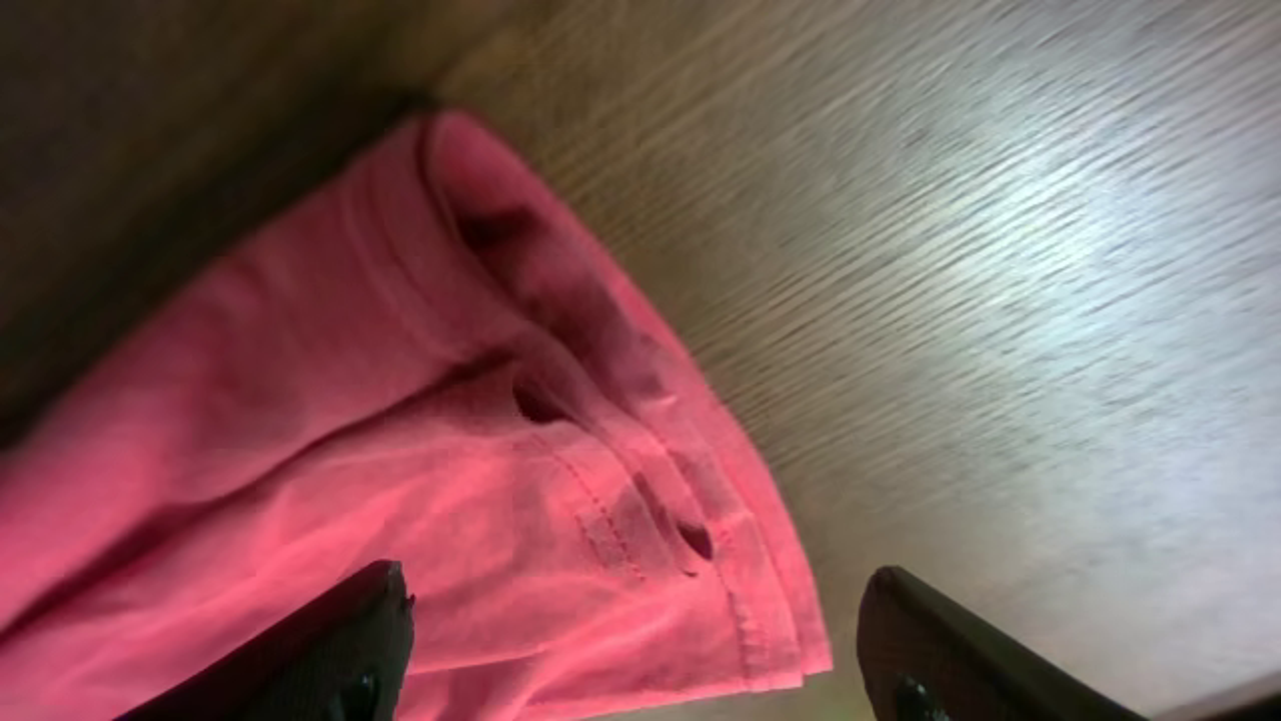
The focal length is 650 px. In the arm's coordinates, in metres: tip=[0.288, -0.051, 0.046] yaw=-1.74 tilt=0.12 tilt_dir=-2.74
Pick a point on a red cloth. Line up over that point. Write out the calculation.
Red cloth: pixel (411, 393)
Going straight down, the gripper lands at: (619, 392)
Error right in the image ≈ -0.044 m
Error up in the image ≈ 0.002 m
Image right, in the arm's axes = (cos(yaw), sin(yaw)) = (cos(-1.74), sin(-1.74)) = (-0.168, -0.986)
Image up, in the arm's axes = (-sin(yaw), cos(yaw)) = (0.986, -0.168)
Move = error right · image right + error up · image up = -0.044 · (-0.168, -0.986) + 0.002 · (0.986, -0.168) = (0.009, 0.043) m
Target = tip + move = (0.288, -0.051) + (0.009, 0.043) = (0.297, -0.008) m
Length of the move = √(0.009² + 0.043²) = 0.044 m
Lined up before moving (within 0.02 m)? 0.044 ≥ 0.02, so no
